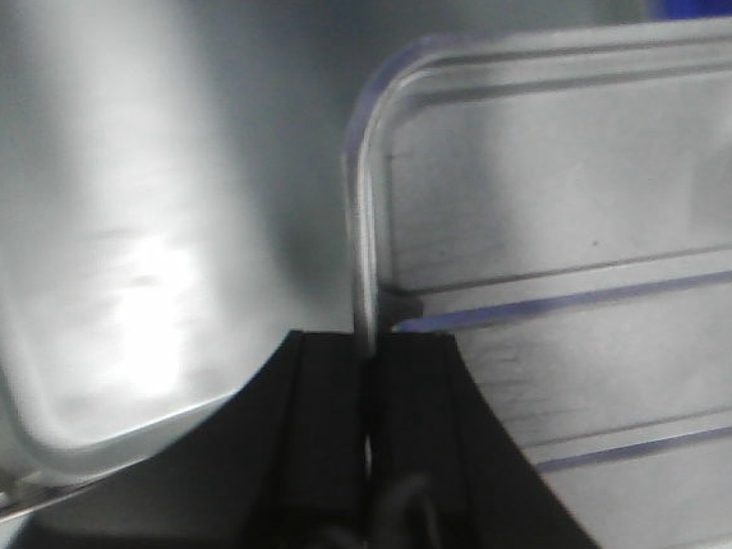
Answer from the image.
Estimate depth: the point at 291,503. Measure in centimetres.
7.5 cm.

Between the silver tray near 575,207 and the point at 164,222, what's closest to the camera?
The silver tray near 575,207.

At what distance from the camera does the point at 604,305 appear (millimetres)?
141 mm.

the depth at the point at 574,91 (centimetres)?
12.4 cm.

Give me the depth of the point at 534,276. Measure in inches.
5.3 in.

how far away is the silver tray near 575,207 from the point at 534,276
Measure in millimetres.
17 mm.

